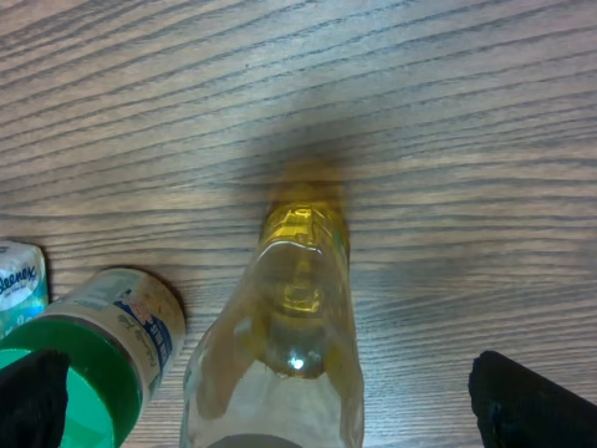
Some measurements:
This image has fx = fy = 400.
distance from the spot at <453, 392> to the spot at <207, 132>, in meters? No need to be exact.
Approx. 0.19 meters.
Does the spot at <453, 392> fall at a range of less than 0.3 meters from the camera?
Yes.
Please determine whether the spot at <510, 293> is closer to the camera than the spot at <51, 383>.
No.
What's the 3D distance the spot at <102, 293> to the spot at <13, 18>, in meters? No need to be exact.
Approx. 0.14 meters.
